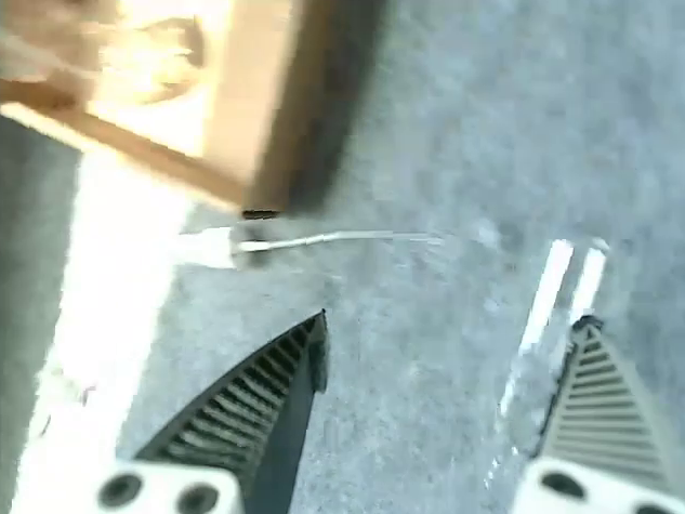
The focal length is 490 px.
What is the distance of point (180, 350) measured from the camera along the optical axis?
0.293 meters

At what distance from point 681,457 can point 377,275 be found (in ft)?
0.576

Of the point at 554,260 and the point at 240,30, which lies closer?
the point at 554,260

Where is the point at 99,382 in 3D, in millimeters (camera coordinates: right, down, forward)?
(-158, 81, 317)

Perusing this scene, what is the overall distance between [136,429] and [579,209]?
284 mm

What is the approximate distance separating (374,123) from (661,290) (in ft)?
0.476

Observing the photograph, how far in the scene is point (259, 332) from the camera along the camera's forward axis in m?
0.274

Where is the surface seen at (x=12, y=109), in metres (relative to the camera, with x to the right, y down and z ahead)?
(-0.173, -0.077, 0.255)

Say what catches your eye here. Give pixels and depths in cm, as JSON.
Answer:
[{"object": "cardboard box", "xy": [249, 127], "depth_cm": 25.7}, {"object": "grey carpet", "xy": [460, 139], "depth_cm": 22.4}]

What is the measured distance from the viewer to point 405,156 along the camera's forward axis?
233 millimetres

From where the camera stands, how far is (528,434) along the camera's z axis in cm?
23.1

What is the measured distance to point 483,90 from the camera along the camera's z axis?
21.7cm

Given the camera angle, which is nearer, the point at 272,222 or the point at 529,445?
the point at 529,445

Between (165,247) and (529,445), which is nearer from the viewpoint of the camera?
(529,445)

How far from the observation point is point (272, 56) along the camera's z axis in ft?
0.807

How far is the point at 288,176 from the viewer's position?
0.247m

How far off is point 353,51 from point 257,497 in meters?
0.205

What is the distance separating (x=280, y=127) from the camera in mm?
217
